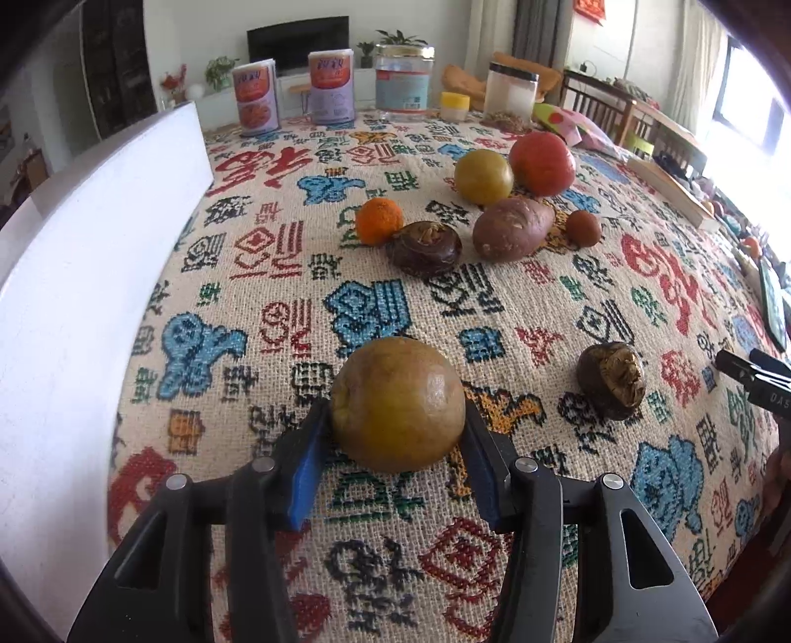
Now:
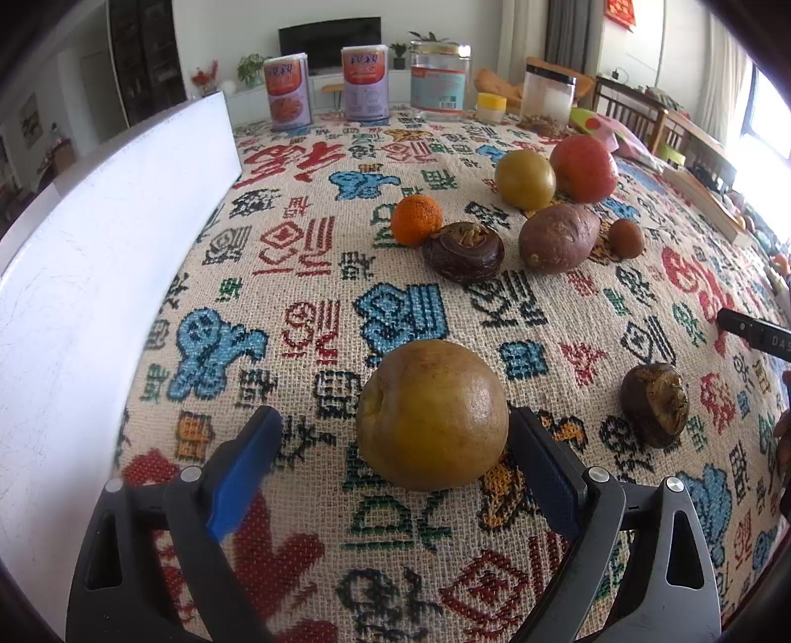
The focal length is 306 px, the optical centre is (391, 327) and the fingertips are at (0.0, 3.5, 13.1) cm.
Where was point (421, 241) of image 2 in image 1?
[384, 240]
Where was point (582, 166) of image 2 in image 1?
[538, 162]
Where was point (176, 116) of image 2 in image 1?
[151, 130]
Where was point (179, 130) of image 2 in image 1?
[154, 143]
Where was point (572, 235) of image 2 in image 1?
[521, 223]
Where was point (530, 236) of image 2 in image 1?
[481, 228]
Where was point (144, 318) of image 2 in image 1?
[129, 326]
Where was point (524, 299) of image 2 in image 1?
[482, 290]
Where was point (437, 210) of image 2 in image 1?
[398, 211]
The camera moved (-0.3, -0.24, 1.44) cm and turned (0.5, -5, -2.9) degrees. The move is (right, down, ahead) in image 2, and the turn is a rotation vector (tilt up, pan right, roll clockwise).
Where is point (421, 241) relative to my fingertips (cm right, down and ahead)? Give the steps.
In image 1: (384, 240)
Lens distortion: small
Without the rotation = (384, 240) rotated by (-0.5, 5, 2.9) degrees = (415, 243)
Shift in x = 415 - 421 = -6 px, too small to triangulate
Depth by eye ≈ 16.7 cm
Right of the camera ≈ 1.7 cm
Down from the camera ≈ -4.9 cm
Offset = (right, down, depth) - fingertips = (1.7, -4.9, 16.7) - (0.0, 3.5, 13.1) = (1.7, -8.4, 3.6) cm
If I closed now, would that point be between the fingertips? no
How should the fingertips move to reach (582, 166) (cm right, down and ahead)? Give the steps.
In image 1: (538, 162)
Lens distortion: too large to triangulate
Depth by eye ≈ 19.3 cm
Right of the camera ≈ 16.0 cm
Down from the camera ≈ -13.5 cm
Offset = (right, down, depth) - fingertips = (16.0, -13.5, 19.3) - (0.0, 3.5, 13.1) = (16.0, -17.0, 6.2) cm
If I closed now, would that point be between the fingertips? no
